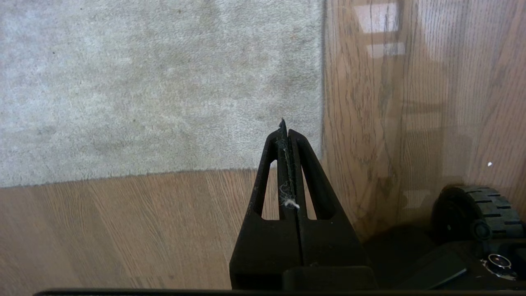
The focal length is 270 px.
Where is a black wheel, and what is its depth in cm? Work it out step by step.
Location: (470, 206)
Endpoints: (475, 186), (477, 232)
Apparent size = sqrt((477 - 475)^2 + (232 - 186)^2) = 46 px
True size ≈ 7.7 cm
Depth = focal length * true size / apparent size = 270 * 7.7 / 46 = 45.2 cm
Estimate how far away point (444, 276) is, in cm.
32.3
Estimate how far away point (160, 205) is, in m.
0.553
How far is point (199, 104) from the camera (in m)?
0.453
